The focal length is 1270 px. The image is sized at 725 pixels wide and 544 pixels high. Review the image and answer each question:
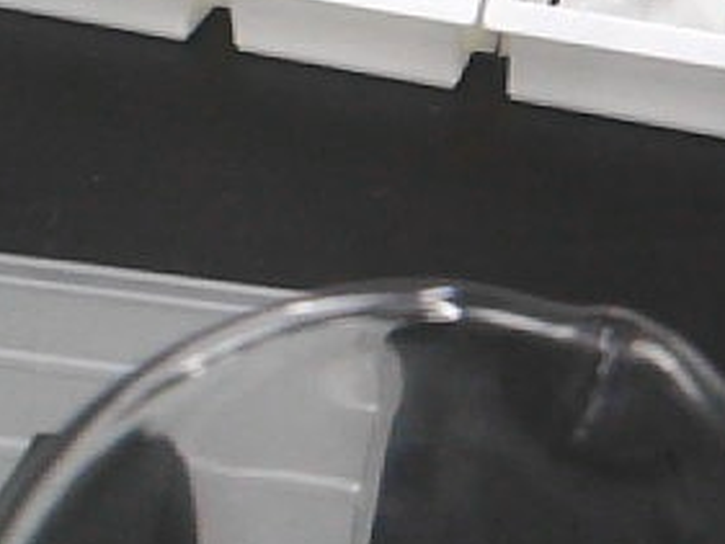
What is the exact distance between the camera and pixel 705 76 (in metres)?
0.625

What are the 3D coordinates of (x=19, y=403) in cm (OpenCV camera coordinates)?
(-12.9, 4.9, 49.6)

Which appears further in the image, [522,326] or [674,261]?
[674,261]

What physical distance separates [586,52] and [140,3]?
251mm

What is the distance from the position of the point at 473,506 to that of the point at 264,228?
0.476 m

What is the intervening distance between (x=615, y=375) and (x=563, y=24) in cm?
53.1

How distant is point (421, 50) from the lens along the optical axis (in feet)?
2.208

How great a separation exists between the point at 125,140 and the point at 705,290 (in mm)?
292

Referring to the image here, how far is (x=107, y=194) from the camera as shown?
0.607 meters

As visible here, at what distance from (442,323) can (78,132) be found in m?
0.559

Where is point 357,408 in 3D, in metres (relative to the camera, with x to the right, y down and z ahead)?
(0.000, 0.012, 0.115)

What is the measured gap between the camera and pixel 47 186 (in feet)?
2.008

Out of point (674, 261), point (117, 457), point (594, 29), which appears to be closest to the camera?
point (117, 457)

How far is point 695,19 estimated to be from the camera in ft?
2.460

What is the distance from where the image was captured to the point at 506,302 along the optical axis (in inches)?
4.48

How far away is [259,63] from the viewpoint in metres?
0.702

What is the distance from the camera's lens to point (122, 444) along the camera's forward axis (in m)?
0.106

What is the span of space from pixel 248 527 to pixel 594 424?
32 millimetres

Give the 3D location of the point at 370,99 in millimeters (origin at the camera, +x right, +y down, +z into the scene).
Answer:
(4, -92, 676)

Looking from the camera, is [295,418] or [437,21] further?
[437,21]

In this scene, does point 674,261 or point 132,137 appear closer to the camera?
point 674,261

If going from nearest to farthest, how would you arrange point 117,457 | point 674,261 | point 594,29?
point 117,457 < point 674,261 < point 594,29

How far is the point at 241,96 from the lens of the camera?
67.6 cm
